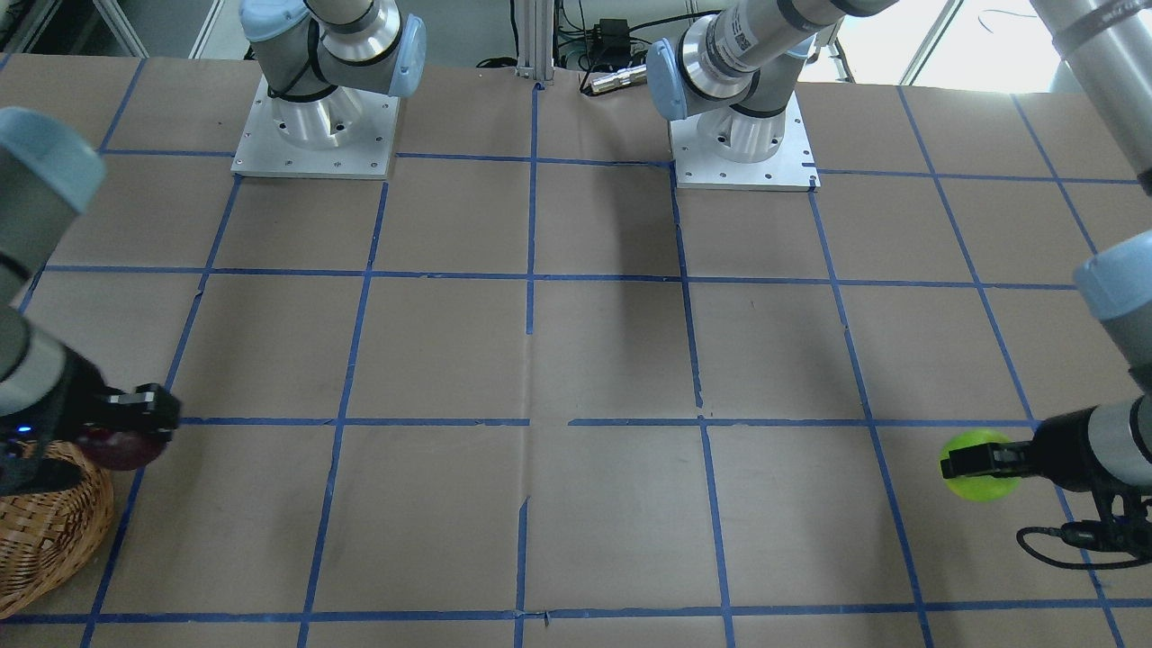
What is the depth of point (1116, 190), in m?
1.120
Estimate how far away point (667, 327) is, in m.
0.939
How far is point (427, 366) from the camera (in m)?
0.890
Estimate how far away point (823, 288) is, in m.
0.987
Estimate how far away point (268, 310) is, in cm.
91.9
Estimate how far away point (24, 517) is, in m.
0.739
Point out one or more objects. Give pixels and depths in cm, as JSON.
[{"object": "aluminium frame post", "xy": [534, 18], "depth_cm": 109.2}, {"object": "black power adapter", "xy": [614, 32], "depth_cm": 224.9}, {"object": "silver cable connector", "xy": [625, 77], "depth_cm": 117.6}]
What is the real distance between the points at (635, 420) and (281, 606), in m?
0.484
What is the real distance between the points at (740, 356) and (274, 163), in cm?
81.6
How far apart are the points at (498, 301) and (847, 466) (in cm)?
54.2
